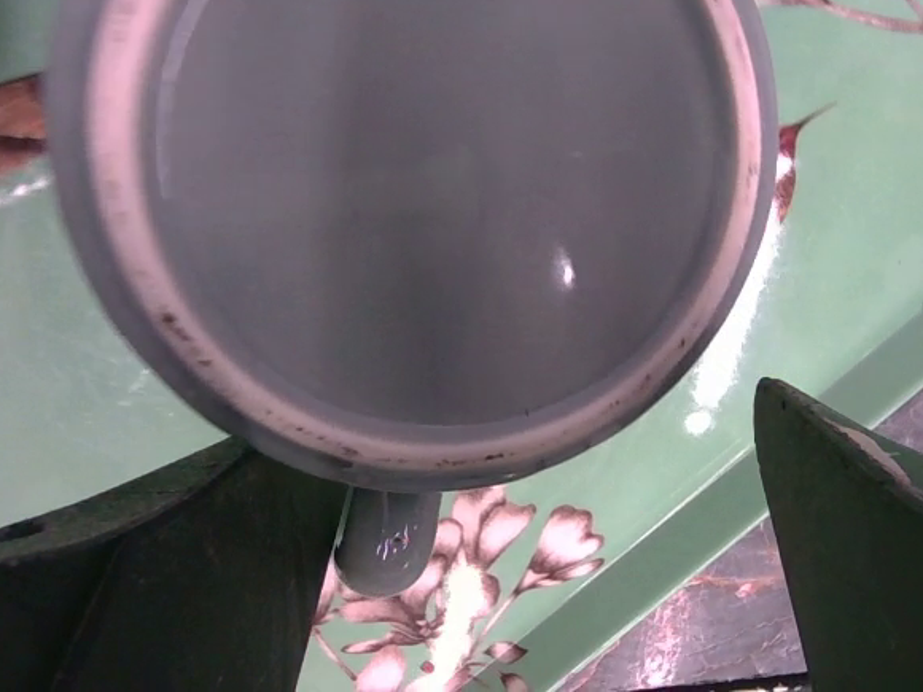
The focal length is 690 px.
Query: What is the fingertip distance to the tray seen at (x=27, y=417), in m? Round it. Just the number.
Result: 0.13
